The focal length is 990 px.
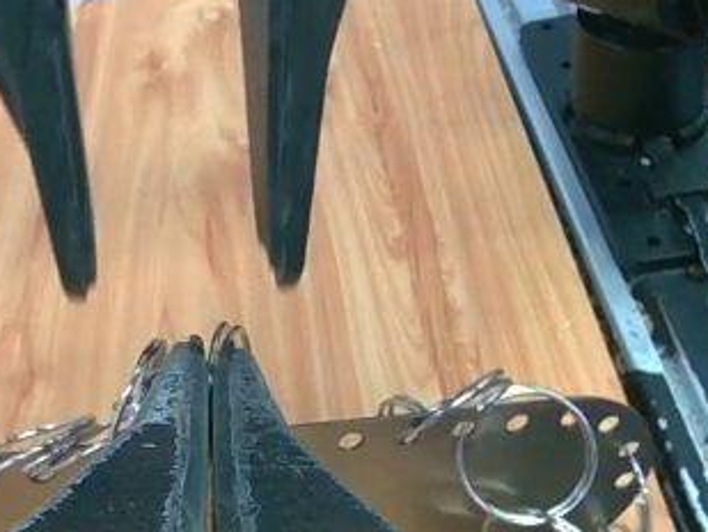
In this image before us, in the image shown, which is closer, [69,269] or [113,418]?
[69,269]

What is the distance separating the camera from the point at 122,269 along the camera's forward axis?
0.481 metres

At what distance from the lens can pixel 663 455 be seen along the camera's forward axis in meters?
0.390

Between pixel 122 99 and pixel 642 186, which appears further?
pixel 122 99

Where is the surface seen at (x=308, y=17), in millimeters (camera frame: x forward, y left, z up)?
(155, 7, 39)

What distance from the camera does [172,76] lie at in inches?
23.58

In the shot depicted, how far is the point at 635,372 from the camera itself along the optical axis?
41.5 centimetres

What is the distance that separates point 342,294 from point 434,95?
0.513ft

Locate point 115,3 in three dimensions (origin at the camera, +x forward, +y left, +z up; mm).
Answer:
(673, 167, 183)

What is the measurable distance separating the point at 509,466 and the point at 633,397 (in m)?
0.090

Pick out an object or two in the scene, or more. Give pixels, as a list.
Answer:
- keyring (518, 457)

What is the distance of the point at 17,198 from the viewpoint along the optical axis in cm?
52.8

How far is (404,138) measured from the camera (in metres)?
0.534

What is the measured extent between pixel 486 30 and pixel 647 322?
0.765 feet

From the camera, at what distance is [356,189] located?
0.508 metres

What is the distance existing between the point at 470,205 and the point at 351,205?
58mm

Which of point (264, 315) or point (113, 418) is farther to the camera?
point (264, 315)

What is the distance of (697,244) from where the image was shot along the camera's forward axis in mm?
449
